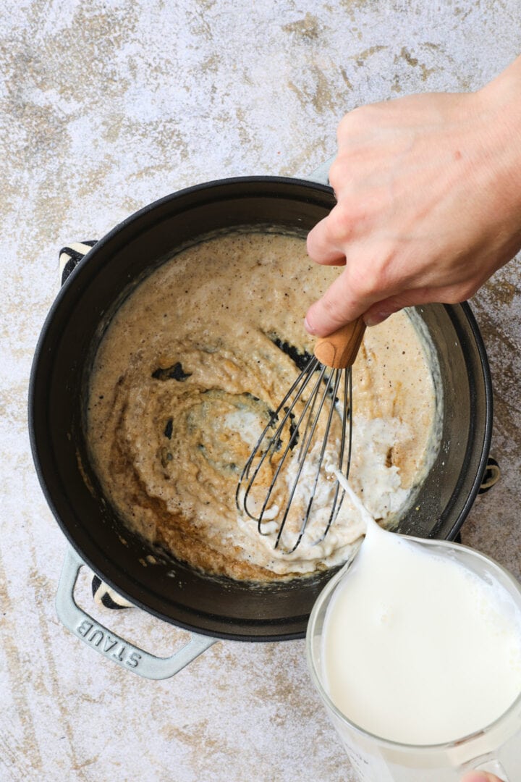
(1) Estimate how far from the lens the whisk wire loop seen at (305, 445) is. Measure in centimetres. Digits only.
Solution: 54.0
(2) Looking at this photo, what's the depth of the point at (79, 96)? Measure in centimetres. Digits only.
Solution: 55.2
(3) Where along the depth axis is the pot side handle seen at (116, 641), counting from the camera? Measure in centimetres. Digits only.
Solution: 50.6
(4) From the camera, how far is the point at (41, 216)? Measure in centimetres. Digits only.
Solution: 55.2
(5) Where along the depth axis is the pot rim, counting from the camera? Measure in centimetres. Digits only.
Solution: 49.5
